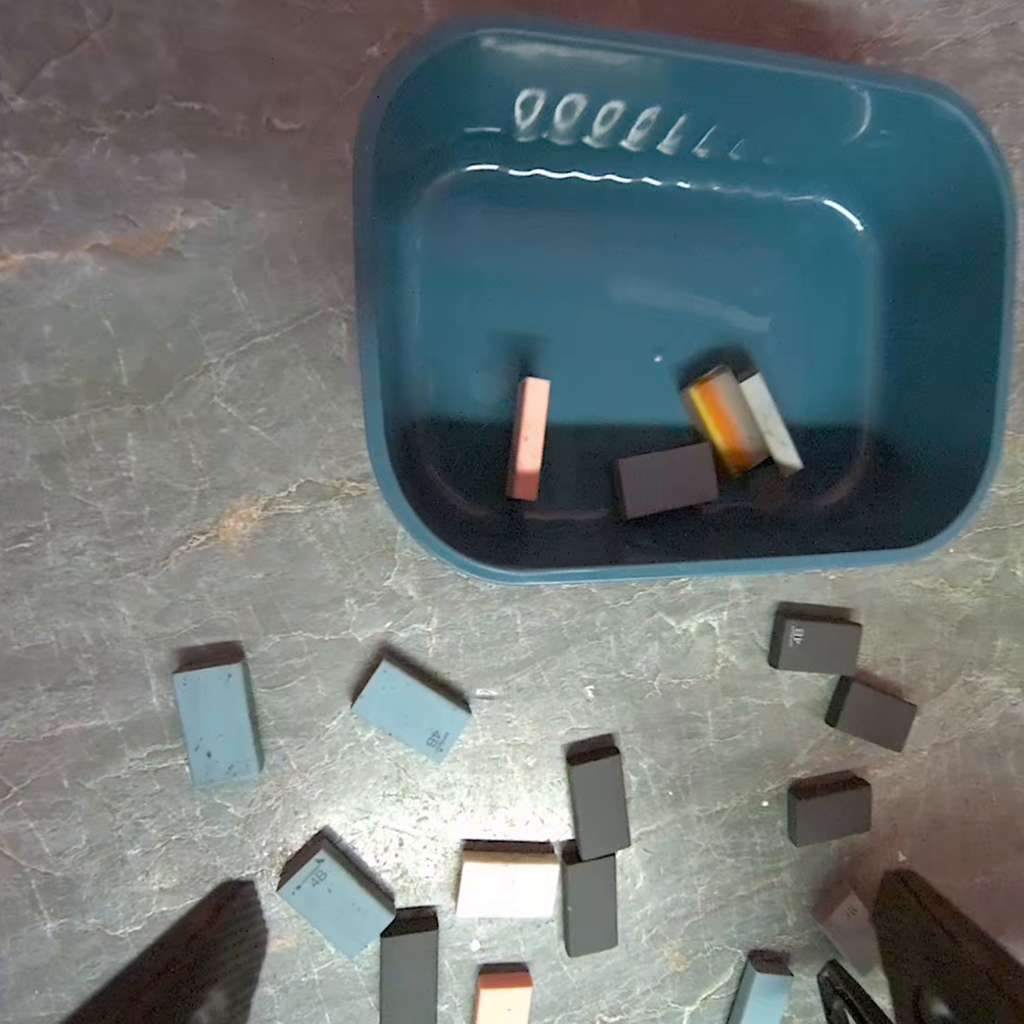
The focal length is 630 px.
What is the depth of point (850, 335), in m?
0.299
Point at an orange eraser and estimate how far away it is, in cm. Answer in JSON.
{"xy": [533, 390], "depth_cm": 24.2}
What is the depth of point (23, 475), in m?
0.228
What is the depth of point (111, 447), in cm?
23.4
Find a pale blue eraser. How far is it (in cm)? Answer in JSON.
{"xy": [211, 689], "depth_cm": 24.3}
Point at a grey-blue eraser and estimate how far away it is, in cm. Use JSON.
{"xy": [763, 991], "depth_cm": 32.3}
